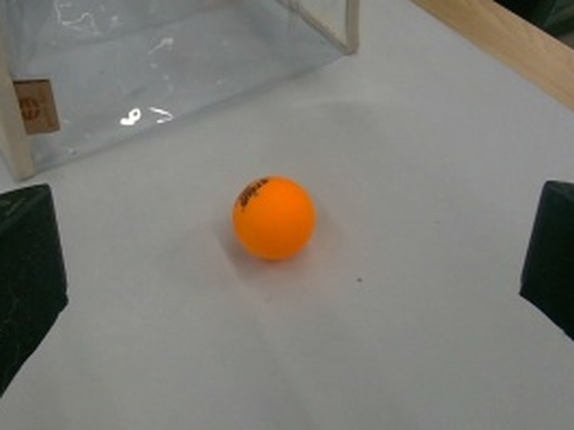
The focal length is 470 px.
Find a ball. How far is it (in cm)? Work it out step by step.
Pixel: (271, 216)
Opposite edges: (274, 177), (274, 261)
Size in pixels = 261 - 177 = 84 px
True size ≈ 3.9 cm
Distance from the camera = focal length * true size / size in pixels = 470 * 3.9 / 84 = 21.8 cm
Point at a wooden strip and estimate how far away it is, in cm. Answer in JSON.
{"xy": [555, 69], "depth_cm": 37.0}
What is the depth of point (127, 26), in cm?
36.5
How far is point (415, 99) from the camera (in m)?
0.316
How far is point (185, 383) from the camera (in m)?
0.198
